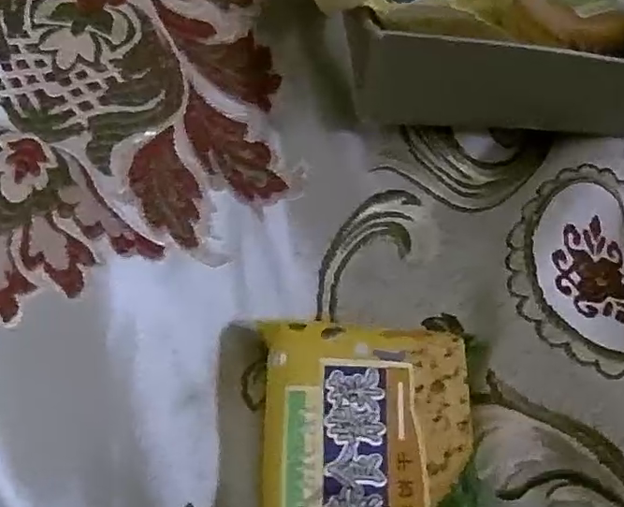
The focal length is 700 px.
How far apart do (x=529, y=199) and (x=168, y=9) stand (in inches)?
5.22

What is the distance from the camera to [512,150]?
0.24m

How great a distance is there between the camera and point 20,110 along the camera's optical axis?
0.583 ft

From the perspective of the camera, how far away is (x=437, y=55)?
198 mm

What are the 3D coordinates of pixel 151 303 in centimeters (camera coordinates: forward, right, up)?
(17.3, -4.1, -1.2)

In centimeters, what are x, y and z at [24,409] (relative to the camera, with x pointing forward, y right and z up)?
(14.3, -6.5, -3.2)

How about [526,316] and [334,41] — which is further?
[334,41]

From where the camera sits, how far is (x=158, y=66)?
20.2 cm

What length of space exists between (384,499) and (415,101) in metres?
0.12

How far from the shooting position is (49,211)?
0.558 ft

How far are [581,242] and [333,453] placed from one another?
10.9 cm

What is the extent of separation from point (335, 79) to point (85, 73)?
3.48 inches

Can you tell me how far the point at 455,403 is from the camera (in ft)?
0.56

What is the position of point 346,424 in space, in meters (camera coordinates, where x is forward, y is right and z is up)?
(0.164, 0.008, -0.041)

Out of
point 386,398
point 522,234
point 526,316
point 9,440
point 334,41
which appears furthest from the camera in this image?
point 334,41

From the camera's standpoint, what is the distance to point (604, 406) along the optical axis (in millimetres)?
168

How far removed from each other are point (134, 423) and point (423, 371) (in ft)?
0.24

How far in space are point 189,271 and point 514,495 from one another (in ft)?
0.34

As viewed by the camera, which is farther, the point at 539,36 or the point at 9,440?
the point at 539,36

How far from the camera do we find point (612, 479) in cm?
16.0

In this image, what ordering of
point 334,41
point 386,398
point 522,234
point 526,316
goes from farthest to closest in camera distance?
point 334,41 > point 522,234 > point 526,316 > point 386,398

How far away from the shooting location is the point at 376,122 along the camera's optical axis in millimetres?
223

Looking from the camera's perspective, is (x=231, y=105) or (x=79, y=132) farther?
(x=231, y=105)
